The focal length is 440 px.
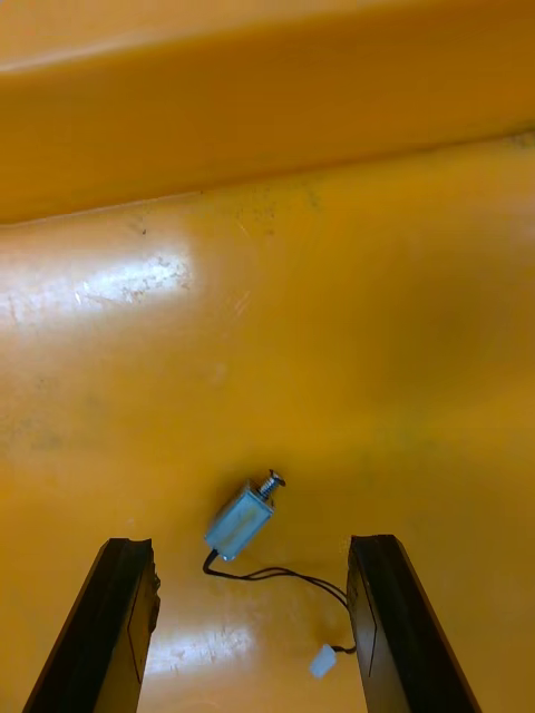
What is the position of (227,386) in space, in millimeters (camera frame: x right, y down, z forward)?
(-9, 12, 136)

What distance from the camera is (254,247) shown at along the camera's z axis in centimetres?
13.1

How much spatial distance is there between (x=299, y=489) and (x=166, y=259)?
83mm

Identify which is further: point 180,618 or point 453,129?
point 180,618

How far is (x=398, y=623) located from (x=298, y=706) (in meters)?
0.104

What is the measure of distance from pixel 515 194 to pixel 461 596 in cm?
12.7

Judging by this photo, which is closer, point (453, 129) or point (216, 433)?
point (453, 129)

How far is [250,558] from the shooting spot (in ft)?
0.463

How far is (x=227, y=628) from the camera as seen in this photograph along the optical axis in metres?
0.144

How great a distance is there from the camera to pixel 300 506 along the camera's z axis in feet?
0.456

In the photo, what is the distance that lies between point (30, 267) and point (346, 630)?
0.154 metres

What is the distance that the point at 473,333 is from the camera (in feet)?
0.434

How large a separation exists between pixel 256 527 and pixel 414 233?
0.099 meters

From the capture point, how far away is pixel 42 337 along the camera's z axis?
13.5 centimetres

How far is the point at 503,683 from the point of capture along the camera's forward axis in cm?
14.4

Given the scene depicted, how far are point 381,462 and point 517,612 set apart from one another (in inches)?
2.68

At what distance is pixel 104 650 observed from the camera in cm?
7.2

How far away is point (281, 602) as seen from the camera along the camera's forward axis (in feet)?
0.468

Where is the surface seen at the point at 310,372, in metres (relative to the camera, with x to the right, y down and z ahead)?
(0.016, 0.008, 0.135)

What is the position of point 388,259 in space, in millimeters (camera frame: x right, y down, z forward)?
(39, -26, 131)
